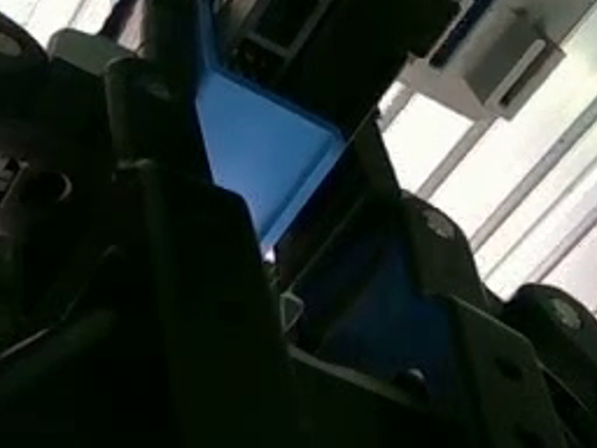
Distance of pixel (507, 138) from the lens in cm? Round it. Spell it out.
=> forty-three centimetres
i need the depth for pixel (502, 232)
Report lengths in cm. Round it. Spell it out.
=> forty-six centimetres
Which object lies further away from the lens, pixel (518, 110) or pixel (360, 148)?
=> pixel (518, 110)
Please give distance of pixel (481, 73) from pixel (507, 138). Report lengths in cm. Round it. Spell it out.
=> five centimetres
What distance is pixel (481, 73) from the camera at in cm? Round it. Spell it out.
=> thirty-nine centimetres
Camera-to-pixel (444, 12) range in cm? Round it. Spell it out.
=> twelve centimetres
